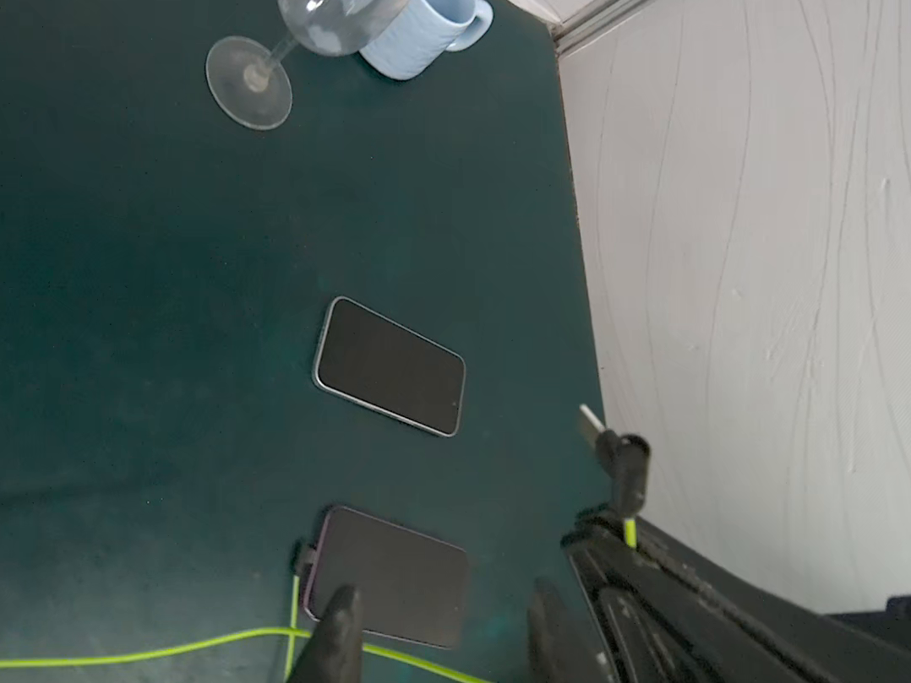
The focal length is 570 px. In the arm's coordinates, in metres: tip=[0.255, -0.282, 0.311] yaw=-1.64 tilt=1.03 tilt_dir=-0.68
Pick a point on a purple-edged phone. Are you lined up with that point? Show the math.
Purple-edged phone: pixel (404, 567)
Going straight down, the gripper lands at: (55, 537)
Offset right in the picture ≈ 0.240 m
Offset up in the picture ≈ -0.031 m
Picture right, in the arm's axes = (cos(yaw), sin(yaw)) = (cos(-1.64), sin(-1.64)) = (-0.069, -0.998)
Picture up, in the arm's axes = (-sin(yaw), cos(yaw)) = (0.998, -0.069)
Move = offset right · picture right + offset up · picture up = 0.240 · (-0.069, -0.998) + (-0.031) · (0.998, -0.069) = (-0.047, -0.237) m
Goal = tip + move = (0.255, -0.282) + (-0.047, -0.237) = (0.208, -0.519) m
Length of the move = √((-0.047)² + (-0.237)²) = 0.242 m
Lined up (within 0.02 m)? 0.242 ≥ 0.02, so no
